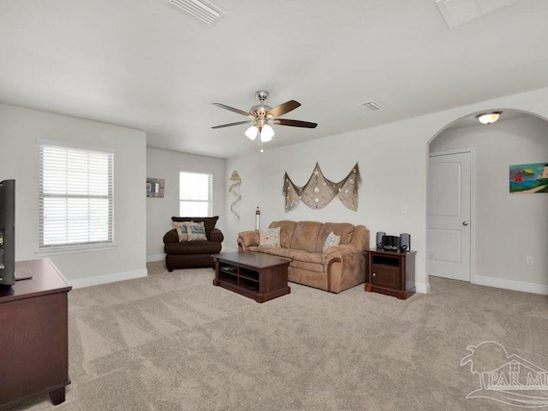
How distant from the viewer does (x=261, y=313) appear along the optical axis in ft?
10.2

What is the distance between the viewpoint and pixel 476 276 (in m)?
4.44

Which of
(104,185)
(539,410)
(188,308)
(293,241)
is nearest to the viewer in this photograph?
(539,410)

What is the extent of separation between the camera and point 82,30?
2.01 meters

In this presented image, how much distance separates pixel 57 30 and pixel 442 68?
3202 mm

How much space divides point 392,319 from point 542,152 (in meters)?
3.23

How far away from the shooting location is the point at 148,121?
420 centimetres

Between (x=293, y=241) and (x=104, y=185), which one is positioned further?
(x=293, y=241)

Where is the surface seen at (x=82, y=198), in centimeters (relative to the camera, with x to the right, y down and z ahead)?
(-287, -10, 411)

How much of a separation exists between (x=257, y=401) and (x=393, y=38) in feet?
8.87

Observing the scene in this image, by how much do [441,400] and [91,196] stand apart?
15.5ft

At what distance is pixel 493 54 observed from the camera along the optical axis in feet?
7.84

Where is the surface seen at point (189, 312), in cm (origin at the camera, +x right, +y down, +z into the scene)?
(-95, 119, 310)

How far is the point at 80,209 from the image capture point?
411 cm

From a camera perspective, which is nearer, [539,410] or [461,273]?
[539,410]

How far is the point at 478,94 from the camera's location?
3.23 meters

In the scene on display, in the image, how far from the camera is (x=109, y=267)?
14.3 ft

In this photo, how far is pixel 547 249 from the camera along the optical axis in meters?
3.86

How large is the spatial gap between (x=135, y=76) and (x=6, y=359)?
2.44m

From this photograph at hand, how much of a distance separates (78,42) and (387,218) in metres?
4.22

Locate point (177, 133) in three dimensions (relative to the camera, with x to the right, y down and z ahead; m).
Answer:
(-1.69, -1.26, 4.86)

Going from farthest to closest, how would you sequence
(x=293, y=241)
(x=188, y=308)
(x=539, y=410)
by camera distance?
(x=293, y=241) > (x=188, y=308) > (x=539, y=410)
